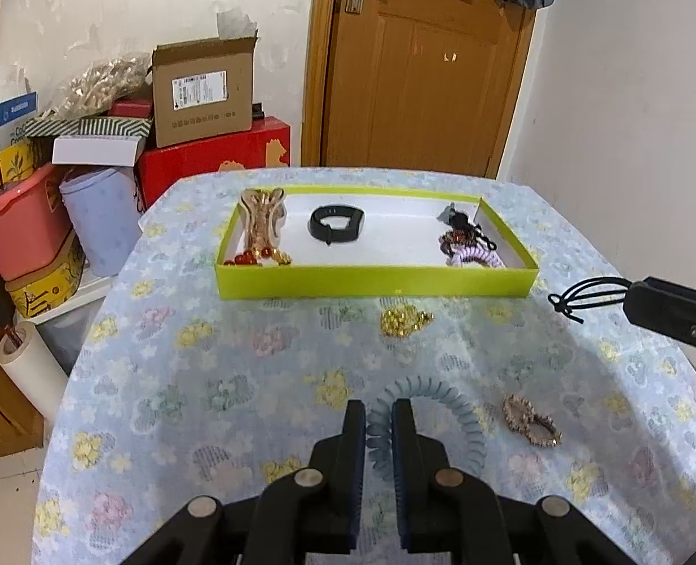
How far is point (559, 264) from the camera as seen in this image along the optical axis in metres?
0.356

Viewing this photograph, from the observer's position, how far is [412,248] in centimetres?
34.6

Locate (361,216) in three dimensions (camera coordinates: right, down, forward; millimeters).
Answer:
(13, -69, 354)

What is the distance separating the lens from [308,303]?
0.272 metres

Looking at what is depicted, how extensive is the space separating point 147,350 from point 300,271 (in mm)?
132

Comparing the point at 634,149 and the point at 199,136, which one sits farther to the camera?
the point at 634,149

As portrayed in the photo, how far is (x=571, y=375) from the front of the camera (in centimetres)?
22.5

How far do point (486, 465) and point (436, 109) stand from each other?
1.233 meters

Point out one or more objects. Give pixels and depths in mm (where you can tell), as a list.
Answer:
- blue floral cloth (201, 384): 206 mm
- pale blue spiral hair tie (441, 418)
- wooden door (427, 63): 988 mm

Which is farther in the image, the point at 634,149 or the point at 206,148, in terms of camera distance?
the point at 634,149

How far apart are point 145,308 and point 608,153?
146.0 cm

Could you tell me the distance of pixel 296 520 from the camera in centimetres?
6.0

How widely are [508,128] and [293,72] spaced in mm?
964

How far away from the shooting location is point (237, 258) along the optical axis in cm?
30.3

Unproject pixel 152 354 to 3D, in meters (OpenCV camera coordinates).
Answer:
(-0.144, 0.048, 0.220)

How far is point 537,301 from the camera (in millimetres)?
297

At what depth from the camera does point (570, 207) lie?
1213 millimetres

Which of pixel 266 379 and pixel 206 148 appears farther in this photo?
pixel 206 148
